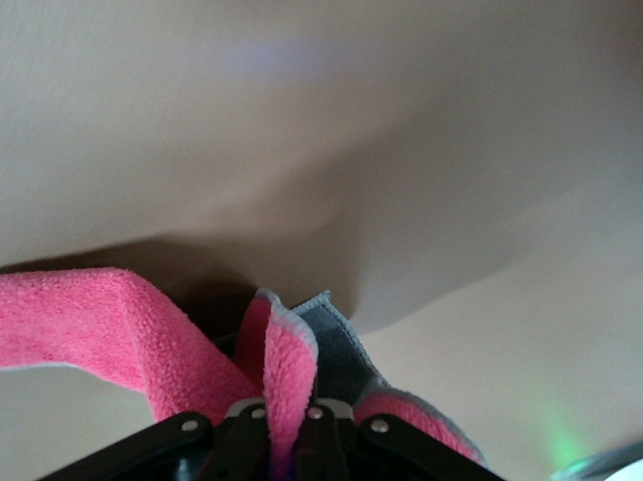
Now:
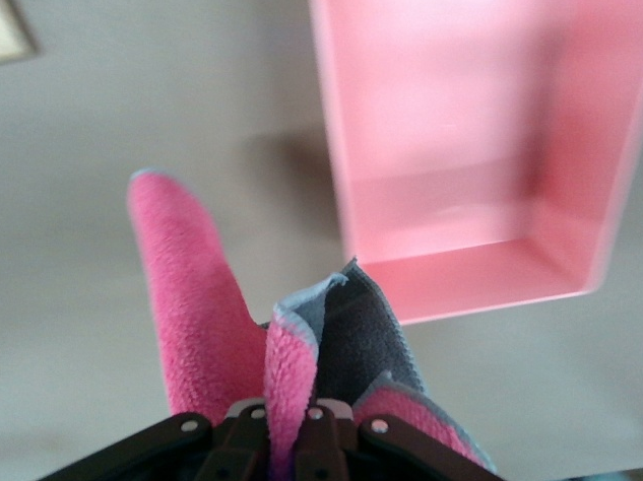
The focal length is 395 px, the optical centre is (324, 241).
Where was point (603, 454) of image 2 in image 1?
out of view
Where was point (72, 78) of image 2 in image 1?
out of view
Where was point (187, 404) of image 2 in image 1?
moved
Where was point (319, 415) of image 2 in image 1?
on the gripper
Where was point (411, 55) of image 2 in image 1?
out of view
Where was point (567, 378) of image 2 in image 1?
out of view
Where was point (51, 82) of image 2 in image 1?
out of view
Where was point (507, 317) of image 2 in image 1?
out of view
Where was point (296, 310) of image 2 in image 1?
moved
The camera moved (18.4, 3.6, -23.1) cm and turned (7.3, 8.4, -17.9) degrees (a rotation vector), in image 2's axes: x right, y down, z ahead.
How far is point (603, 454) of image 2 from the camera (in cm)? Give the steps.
Same point in image 1: out of view, so can't triangulate
Depth by eye ≈ 75.4 cm
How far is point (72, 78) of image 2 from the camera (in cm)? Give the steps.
Same point in image 1: out of view, so can't triangulate
Depth by eye ≈ 34.8 cm
